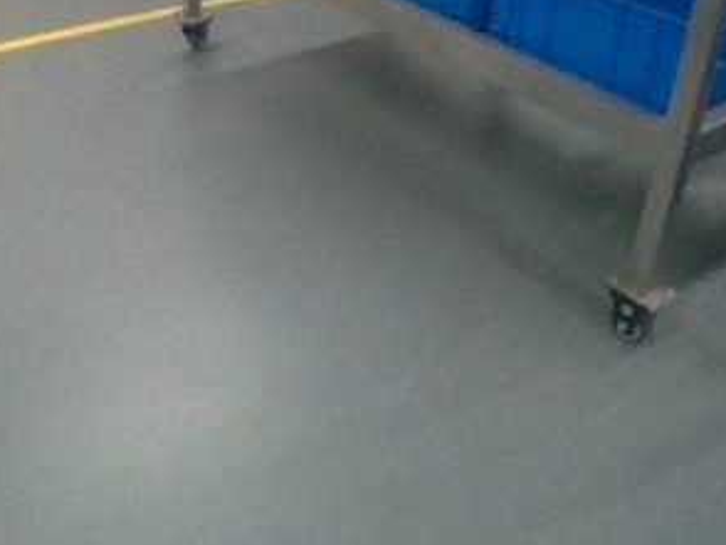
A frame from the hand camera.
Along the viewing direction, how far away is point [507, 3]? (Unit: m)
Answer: 1.722m
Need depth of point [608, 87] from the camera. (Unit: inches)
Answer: 63.6in
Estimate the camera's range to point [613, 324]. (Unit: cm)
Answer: 172.7cm
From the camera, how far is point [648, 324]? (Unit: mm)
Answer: 1678mm
